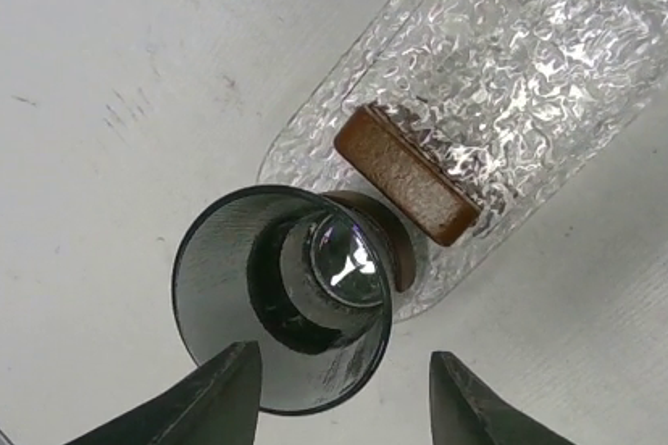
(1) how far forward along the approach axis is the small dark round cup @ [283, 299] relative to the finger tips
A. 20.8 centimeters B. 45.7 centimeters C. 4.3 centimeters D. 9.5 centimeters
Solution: D. 9.5 centimeters
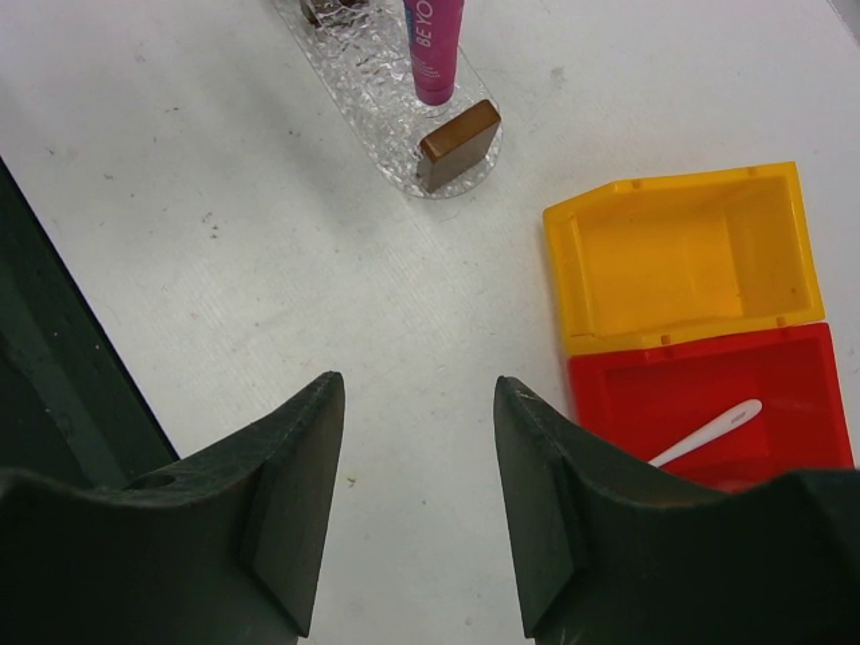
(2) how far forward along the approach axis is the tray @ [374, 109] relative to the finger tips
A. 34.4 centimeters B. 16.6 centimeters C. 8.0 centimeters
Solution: A. 34.4 centimeters
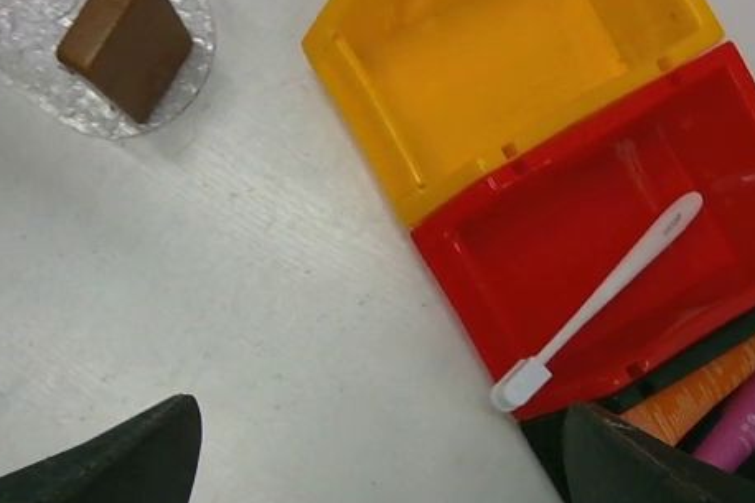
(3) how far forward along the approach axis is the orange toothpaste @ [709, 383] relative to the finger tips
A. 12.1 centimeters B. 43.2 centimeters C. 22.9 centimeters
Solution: A. 12.1 centimeters
